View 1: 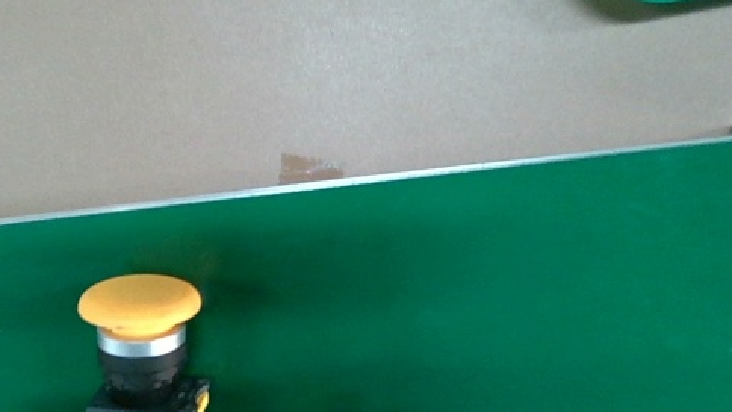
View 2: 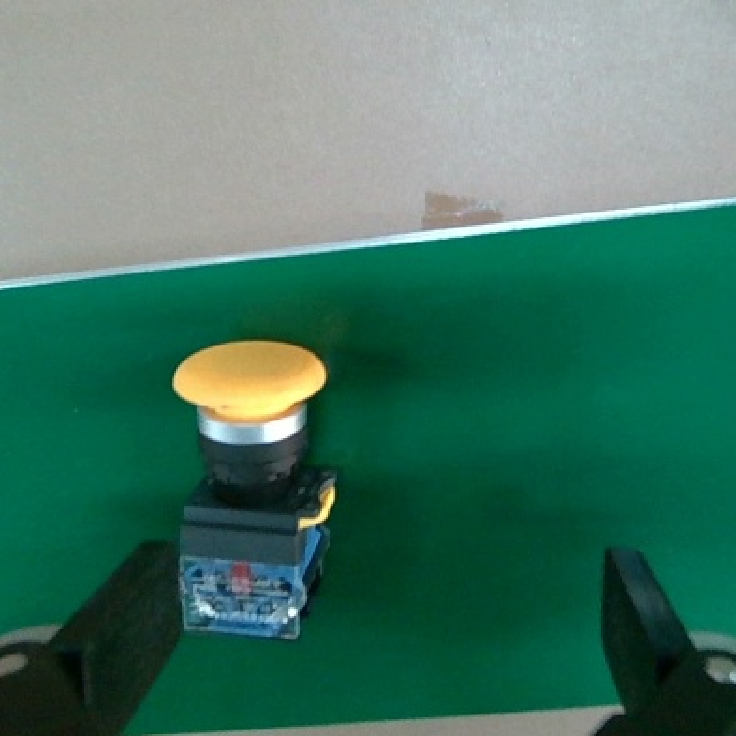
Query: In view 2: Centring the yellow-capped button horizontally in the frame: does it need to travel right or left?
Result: right
